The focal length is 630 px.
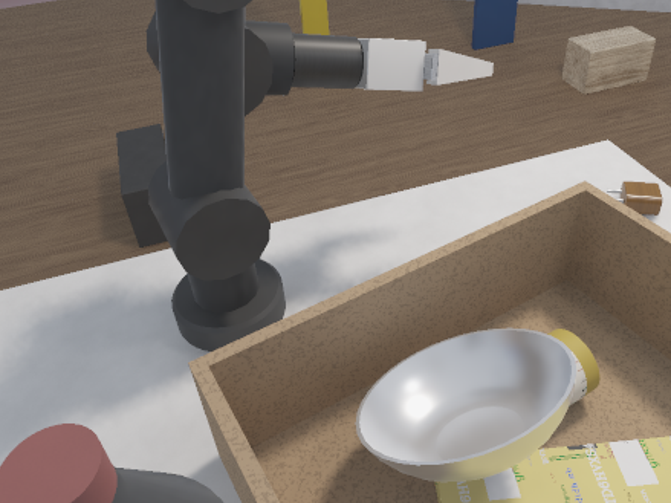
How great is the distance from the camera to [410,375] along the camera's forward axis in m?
0.518

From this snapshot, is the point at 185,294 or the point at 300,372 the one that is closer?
the point at 300,372

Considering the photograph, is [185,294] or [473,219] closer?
[185,294]

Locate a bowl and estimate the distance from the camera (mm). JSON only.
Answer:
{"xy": [468, 404], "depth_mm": 500}

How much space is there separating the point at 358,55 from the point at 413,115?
7.224ft

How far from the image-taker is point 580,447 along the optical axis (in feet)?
1.638

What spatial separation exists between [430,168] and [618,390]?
1889 millimetres

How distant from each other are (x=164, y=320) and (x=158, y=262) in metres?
0.096

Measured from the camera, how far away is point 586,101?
2.698 metres

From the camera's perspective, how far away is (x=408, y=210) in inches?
30.68

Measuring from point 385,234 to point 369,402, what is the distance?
11.60 inches

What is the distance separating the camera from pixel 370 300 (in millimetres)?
516

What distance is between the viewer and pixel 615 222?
57.0 centimetres

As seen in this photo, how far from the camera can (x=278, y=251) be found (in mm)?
739

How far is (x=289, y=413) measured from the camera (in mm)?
545

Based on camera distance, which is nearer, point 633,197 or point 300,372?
point 300,372

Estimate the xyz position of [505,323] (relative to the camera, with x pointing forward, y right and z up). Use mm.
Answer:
(625, 168, -71)

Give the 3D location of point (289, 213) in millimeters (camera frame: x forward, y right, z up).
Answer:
(2245, -161, 137)

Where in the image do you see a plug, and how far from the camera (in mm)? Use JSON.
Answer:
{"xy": [641, 196], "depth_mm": 725}
